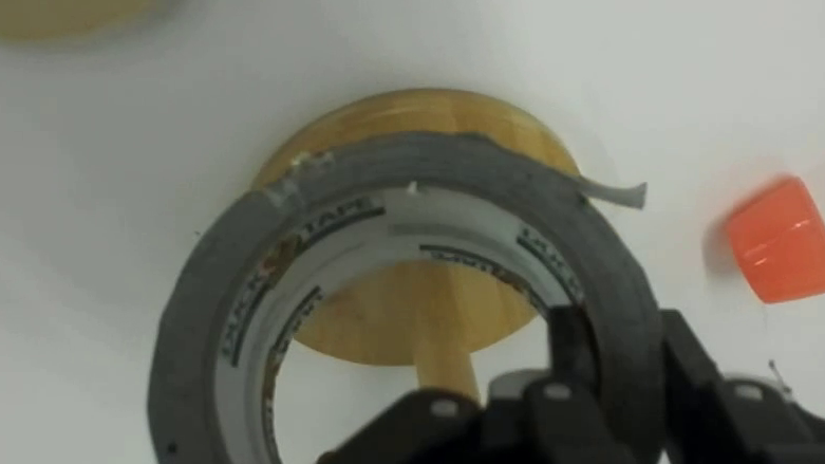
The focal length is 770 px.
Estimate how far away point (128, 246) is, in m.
0.347
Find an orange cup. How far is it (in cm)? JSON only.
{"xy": [784, 248], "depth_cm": 37.8}
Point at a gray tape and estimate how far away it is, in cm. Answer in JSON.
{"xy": [404, 192], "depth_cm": 16.3}
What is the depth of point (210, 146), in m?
0.321
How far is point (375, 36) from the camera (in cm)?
30.2
